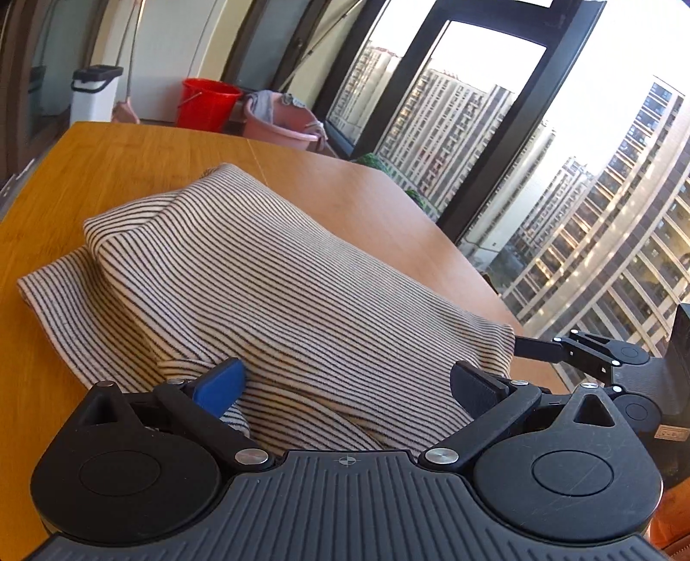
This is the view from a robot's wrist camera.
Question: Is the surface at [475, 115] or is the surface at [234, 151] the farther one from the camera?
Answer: the surface at [475, 115]

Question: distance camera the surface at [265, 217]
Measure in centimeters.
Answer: about 19.9cm

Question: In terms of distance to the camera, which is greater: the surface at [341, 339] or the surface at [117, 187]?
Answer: the surface at [117, 187]

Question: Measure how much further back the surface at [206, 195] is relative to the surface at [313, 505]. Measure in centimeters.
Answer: about 13.6cm

